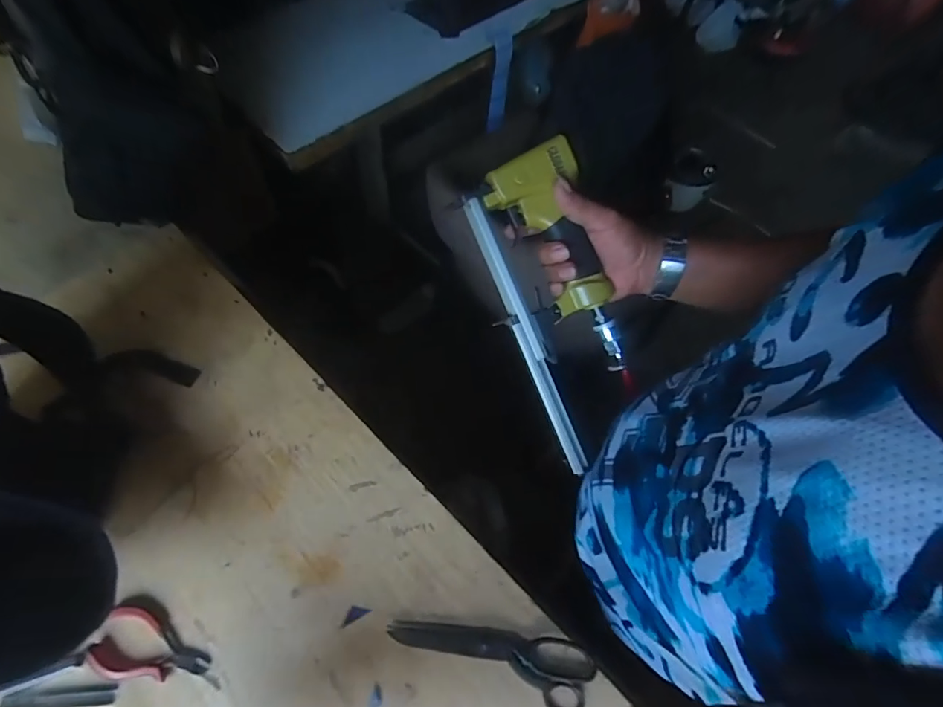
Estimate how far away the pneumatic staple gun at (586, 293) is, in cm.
46.9
